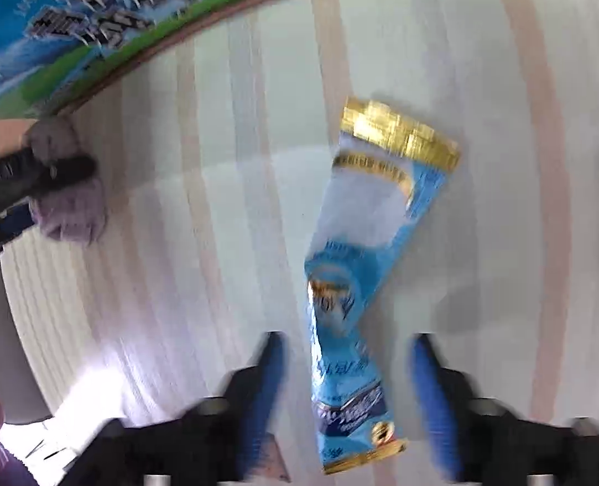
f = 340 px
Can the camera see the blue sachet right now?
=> Yep.
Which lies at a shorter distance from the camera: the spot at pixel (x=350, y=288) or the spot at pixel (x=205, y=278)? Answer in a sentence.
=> I'd say the spot at pixel (x=350, y=288).
